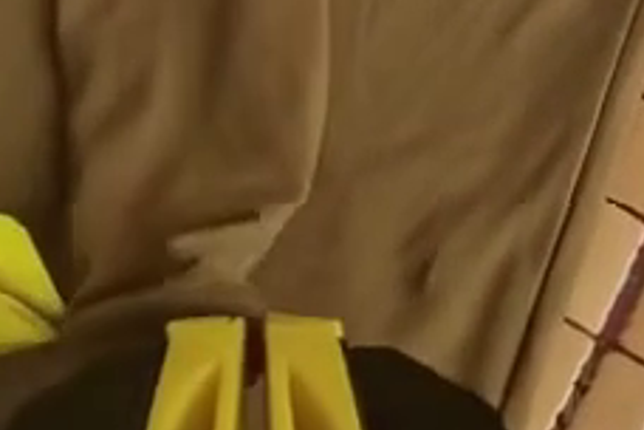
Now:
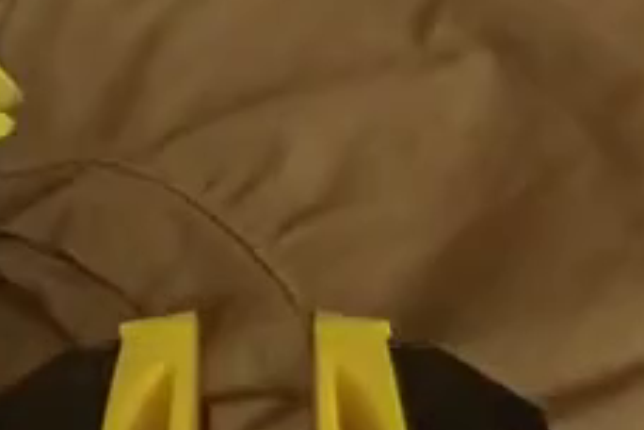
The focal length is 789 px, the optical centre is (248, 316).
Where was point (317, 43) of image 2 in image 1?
out of view
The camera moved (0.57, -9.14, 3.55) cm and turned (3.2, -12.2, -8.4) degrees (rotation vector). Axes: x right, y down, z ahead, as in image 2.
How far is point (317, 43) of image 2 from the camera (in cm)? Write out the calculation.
Match in image 1: out of view, so can't triangulate
Depth by eye ≈ 28.5 cm
